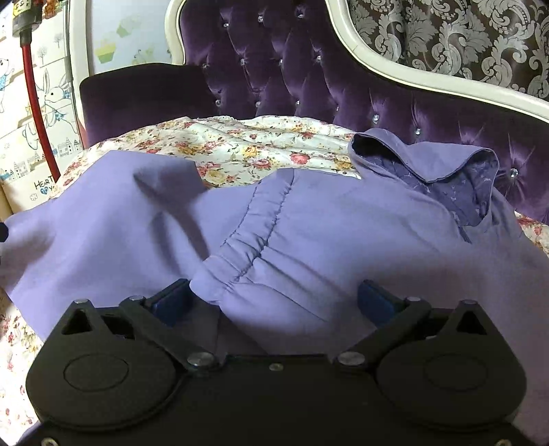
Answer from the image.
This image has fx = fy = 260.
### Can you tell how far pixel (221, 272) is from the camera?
Roughly 122 millimeters from the viewpoint.

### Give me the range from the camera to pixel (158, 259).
Roughly 123 millimeters from the viewpoint.

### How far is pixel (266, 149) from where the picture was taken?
Its depth is about 338 millimeters.

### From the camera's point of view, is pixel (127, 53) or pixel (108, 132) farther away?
Pixel (127, 53) is the more distant one.

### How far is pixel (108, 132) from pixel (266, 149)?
It's about 391 millimeters.

